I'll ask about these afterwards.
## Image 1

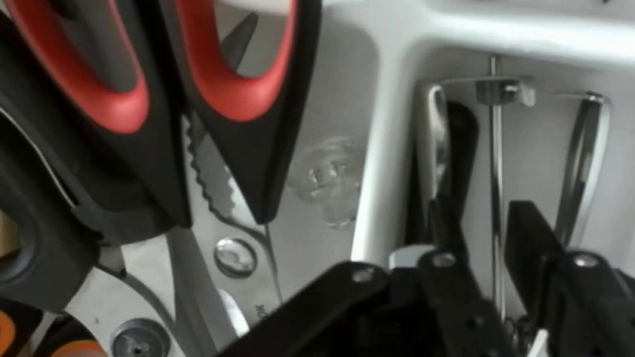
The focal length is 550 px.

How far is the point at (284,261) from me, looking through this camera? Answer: 216 mm
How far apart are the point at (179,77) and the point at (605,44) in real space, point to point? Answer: 115 mm
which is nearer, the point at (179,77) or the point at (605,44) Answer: the point at (605,44)
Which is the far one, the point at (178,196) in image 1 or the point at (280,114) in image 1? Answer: the point at (178,196) in image 1
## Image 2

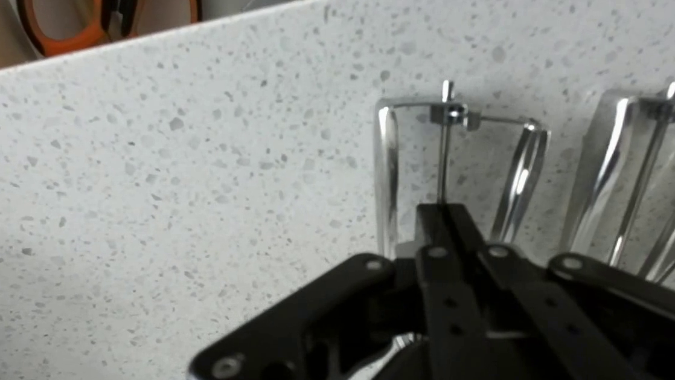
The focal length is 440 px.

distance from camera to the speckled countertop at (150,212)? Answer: 182 mm
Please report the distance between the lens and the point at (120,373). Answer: 220 mm
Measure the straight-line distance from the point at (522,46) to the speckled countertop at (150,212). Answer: 156 mm
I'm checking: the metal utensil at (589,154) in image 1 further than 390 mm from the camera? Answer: no
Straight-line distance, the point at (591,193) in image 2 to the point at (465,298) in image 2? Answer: 95 mm
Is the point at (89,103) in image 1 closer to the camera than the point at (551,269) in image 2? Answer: no
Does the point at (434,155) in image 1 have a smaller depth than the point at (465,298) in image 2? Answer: no
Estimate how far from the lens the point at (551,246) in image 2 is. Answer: 191 mm
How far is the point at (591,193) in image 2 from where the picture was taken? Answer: 162 mm
